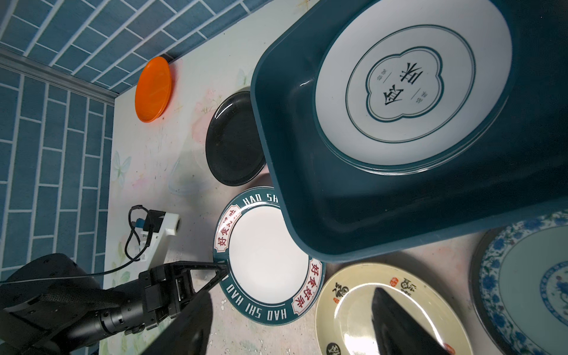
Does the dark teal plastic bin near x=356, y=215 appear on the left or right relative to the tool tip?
Right

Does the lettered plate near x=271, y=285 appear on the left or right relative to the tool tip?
Left

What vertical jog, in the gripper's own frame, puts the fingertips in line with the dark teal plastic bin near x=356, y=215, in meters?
Down 0.055 meters

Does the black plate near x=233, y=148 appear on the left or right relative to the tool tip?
Left

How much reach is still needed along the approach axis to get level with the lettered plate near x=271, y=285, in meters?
0.139 meters

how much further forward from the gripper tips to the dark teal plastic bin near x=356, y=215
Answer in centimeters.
14.3 centimeters

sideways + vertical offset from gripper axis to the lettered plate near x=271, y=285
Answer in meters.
Left 0.023 meters, then down 0.167 meters

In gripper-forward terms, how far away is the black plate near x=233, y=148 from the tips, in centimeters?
27.9 centimeters

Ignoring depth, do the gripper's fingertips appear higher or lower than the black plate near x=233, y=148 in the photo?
Lower

